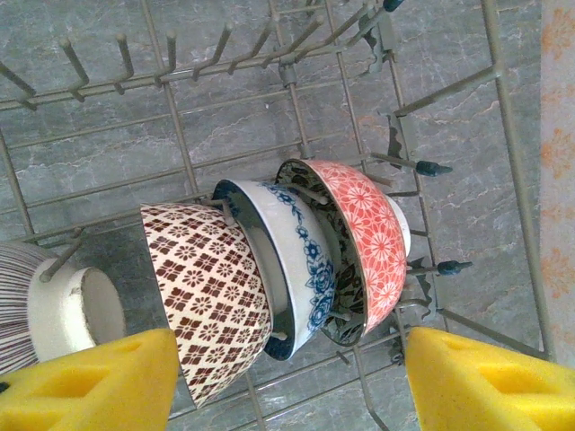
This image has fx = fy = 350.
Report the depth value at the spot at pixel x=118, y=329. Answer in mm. Roughly 191 millimetres
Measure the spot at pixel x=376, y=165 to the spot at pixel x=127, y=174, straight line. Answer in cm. Roughly 21.4 centimetres
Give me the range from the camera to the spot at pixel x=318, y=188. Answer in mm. Roughly 230 millimetres
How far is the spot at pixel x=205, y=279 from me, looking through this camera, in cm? Roughly 15.6 centimetres
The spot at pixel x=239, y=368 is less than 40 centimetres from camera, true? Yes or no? Yes
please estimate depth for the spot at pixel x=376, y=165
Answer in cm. Roughly 32.4 centimetres
